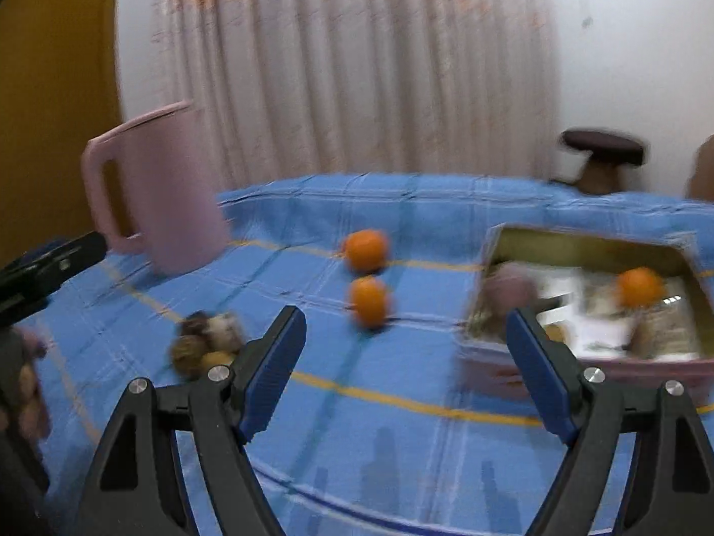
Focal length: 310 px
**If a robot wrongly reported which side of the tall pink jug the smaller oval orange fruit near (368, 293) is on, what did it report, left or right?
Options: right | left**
left

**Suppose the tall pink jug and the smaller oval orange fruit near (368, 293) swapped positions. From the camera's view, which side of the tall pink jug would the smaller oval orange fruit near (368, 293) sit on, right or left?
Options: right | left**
left

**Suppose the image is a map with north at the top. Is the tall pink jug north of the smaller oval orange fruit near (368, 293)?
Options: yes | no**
yes

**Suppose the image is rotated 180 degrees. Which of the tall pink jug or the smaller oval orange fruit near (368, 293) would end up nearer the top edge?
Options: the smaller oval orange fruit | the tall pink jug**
the smaller oval orange fruit

